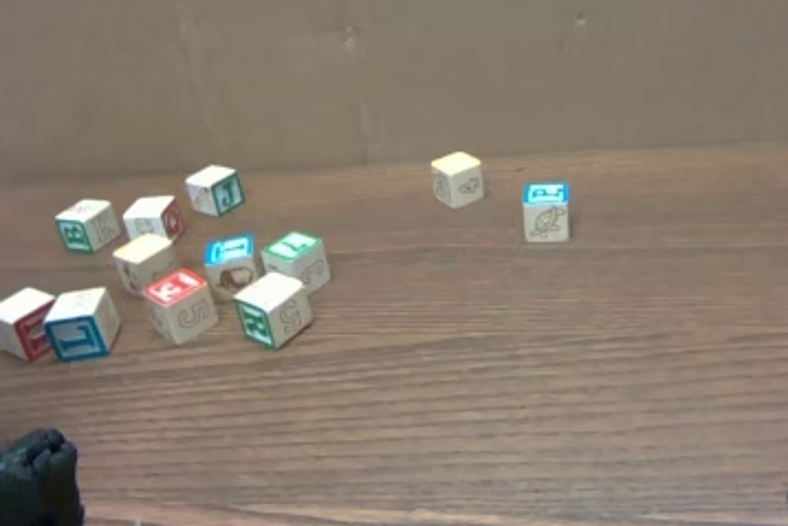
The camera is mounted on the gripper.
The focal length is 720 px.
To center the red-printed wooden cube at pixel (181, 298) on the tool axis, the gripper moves 16.3 cm left and 15.4 cm down.
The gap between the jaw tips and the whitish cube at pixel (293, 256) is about 36.9 cm.
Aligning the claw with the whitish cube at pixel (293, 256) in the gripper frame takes 10.2 cm left and 14.3 cm down.
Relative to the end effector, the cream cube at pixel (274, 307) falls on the left.
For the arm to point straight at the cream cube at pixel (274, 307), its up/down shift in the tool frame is 14.9 cm down.
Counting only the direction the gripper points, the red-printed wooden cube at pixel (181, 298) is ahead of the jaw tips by 29.2 cm.
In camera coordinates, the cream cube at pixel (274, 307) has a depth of 40.7 cm.
